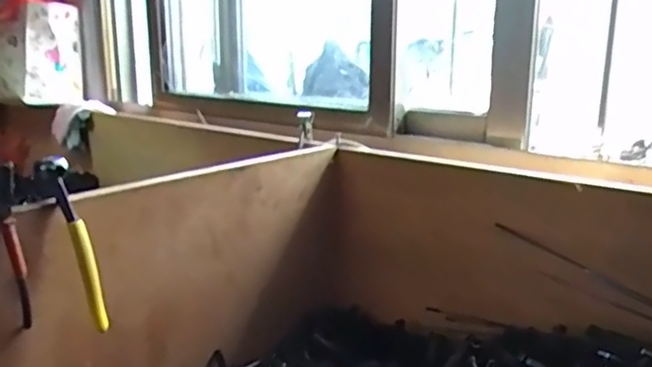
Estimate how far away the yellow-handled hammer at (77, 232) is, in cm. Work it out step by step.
Opposite edges: (47, 156), (99, 331)
Actual size across the line of sight ≈ 16.8 cm
Size in pixels = √((99 - 47)² + (331 - 156)²) = 183 px
Focal length ≈ 580 px
Distance from the camera = focal length × actual size / size in pixels = 580 × 16.8 / 183 = 53.2 cm
